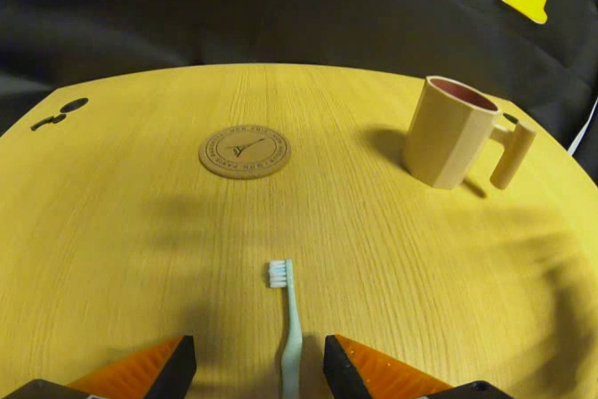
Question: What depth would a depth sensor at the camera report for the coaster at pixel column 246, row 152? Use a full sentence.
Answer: Judging by eye, the coaster at pixel column 246, row 152 is 28.0 cm from the camera.

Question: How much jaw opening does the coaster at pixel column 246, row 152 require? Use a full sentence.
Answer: The true width of the coaster at pixel column 246, row 152 is 9.2 cm.

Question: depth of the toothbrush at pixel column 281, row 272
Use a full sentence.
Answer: The toothbrush at pixel column 281, row 272 lies at roughly 19.1 cm from the camera.

